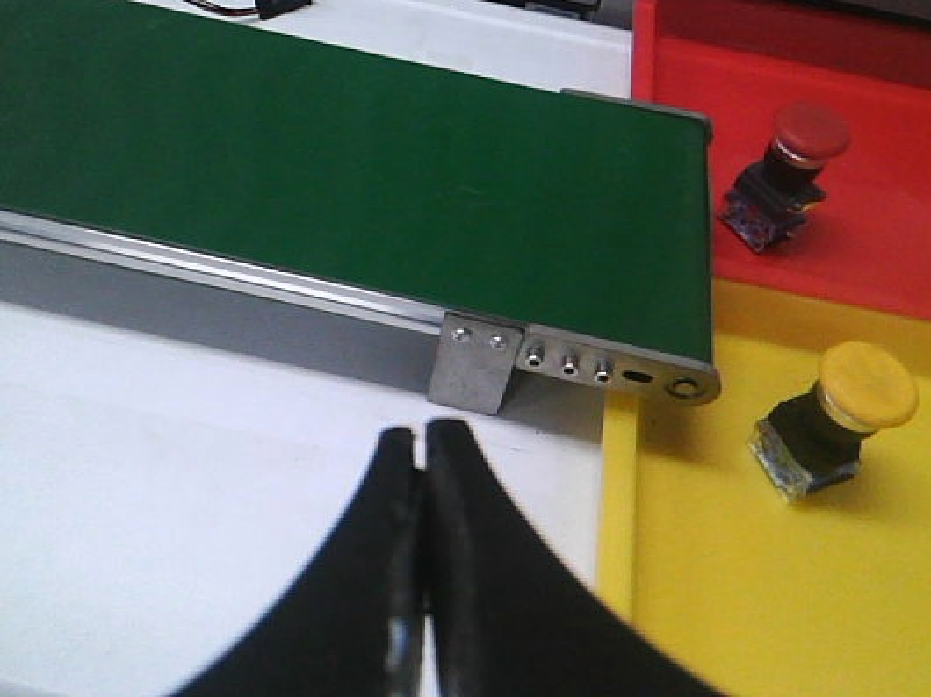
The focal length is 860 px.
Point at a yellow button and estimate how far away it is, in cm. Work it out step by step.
Location: (868, 388)
Edges: (823, 393), (911, 376)
Size in pixels = √((911 − 823)² + (393 − 376)²) = 90 px
Physical size ≈ 3.5 cm
Distance = focal length × physical size ÷ size in pixels = 860 × 3.5 ÷ 90 = 33.4 cm
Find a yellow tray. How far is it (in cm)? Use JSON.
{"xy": [845, 590], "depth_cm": 35.7}
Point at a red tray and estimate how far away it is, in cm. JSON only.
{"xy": [891, 241], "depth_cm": 48.6}
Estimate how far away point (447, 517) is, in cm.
8.9
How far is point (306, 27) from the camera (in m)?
0.562
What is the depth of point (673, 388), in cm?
34.9
